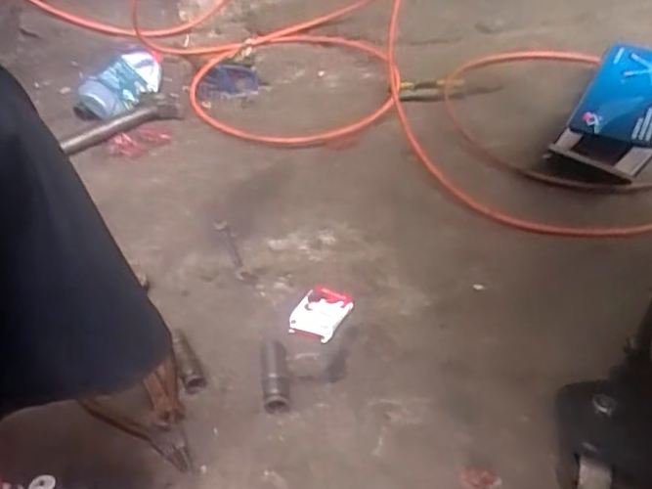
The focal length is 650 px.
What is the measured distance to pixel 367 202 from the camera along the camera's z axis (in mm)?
912

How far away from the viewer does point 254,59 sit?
1.235 meters

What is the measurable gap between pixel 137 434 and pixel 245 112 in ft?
2.097

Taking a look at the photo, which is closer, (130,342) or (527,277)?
(130,342)

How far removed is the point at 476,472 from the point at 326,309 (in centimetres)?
24.3

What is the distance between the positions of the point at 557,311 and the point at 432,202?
0.230m

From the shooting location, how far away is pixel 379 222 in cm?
86.6

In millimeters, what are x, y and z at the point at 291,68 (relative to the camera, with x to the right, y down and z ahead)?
(-65, -334, 1232)

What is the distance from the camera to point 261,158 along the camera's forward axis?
1.011 meters

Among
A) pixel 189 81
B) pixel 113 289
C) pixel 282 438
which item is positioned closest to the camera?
pixel 113 289

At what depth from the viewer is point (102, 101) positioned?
1.113m

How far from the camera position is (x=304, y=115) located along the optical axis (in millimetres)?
1079

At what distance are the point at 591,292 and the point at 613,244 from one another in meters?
0.101

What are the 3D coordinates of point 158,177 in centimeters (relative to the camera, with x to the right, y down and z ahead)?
(-25.8, -10.4, 100.0)

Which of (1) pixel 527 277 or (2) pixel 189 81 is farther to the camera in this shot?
(2) pixel 189 81

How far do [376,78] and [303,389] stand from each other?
0.718 metres

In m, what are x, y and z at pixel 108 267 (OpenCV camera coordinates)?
(-0.115, 0.012, 0.342)

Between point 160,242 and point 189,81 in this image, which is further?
point 189,81

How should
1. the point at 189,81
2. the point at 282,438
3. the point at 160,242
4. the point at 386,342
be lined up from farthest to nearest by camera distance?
the point at 189,81
the point at 160,242
the point at 386,342
the point at 282,438

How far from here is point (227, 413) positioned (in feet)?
2.116

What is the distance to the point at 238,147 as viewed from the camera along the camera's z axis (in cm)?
104.0

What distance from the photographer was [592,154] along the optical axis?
917 mm

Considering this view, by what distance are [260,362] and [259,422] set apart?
0.208 feet
